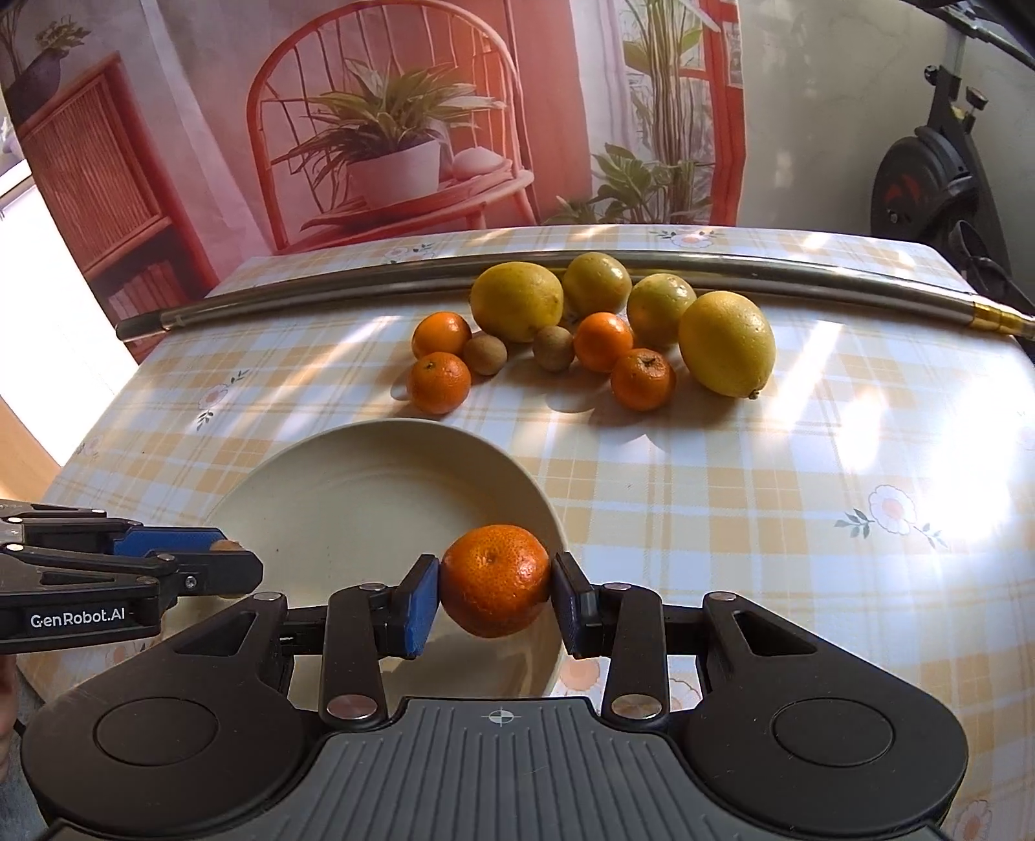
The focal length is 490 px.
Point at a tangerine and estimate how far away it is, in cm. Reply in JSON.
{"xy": [495, 579], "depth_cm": 12.6}
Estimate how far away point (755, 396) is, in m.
0.233
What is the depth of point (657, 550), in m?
0.207
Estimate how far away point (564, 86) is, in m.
0.613
